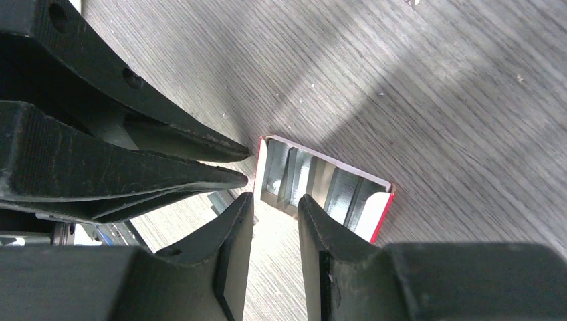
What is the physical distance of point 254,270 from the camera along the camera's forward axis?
211 millimetres

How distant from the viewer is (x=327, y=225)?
98 mm

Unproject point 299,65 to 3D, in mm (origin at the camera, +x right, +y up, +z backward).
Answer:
(9, 47, -139)

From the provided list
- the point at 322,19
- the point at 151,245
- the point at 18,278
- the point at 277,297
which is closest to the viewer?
the point at 18,278

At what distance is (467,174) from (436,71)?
4.2 cm

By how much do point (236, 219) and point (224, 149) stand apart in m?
0.06

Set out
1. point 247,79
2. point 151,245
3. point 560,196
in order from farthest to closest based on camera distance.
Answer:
point 151,245 > point 247,79 > point 560,196

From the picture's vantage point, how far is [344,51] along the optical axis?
0.12m

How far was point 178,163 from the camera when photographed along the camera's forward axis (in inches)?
4.95

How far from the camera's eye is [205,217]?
22.4cm

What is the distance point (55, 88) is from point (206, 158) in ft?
0.26

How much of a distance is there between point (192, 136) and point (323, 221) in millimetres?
73

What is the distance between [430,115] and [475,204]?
4.1 cm

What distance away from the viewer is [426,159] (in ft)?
0.40

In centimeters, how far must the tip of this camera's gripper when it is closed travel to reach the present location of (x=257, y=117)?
4.7

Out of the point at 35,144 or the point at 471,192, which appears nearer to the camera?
the point at 35,144

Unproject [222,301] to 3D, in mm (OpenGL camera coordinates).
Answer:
(-14, -33, -70)

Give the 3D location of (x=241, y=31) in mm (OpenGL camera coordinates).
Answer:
(-20, 69, -150)

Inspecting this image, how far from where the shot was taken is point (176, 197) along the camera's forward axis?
16.0 centimetres

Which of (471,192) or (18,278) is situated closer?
(18,278)

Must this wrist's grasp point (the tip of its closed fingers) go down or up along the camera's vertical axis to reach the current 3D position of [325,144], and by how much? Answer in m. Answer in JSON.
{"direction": "up", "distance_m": 0.028}

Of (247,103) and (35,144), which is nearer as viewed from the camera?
(35,144)

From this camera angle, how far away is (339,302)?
2.22 inches

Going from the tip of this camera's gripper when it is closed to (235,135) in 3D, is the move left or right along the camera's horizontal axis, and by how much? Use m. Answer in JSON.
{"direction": "left", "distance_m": 0.024}

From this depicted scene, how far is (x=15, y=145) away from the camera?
0.07m

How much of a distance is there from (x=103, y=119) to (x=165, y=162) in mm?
29

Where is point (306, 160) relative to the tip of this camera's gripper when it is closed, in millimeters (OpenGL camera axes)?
(17, 20, -1)
